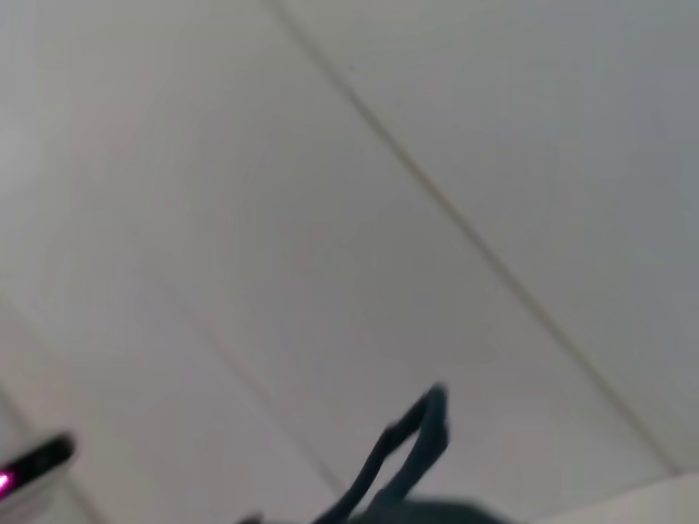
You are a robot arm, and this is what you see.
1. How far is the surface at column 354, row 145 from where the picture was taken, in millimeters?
510 millimeters
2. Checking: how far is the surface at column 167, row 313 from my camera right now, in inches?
29.8 inches
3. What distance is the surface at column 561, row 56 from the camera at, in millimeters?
391 millimeters
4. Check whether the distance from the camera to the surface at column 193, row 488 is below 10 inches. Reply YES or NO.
NO
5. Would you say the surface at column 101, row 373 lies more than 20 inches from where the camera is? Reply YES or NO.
YES
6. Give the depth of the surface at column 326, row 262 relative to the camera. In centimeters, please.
57.4 centimeters
